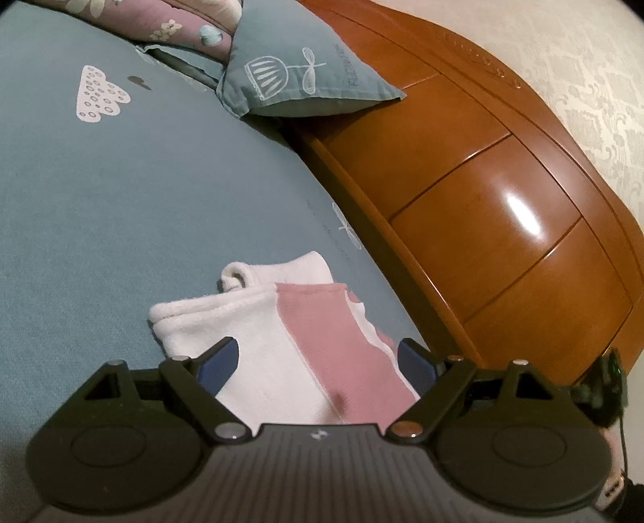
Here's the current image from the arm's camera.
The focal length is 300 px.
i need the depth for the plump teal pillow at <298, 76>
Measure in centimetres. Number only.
50.8
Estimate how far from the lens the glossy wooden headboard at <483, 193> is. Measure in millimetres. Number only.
530
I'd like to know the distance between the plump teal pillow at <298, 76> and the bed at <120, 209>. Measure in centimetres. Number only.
49.5
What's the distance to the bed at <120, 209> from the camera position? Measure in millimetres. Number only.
168
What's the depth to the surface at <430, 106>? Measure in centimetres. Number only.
60.3
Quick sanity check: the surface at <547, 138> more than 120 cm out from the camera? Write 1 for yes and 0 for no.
0
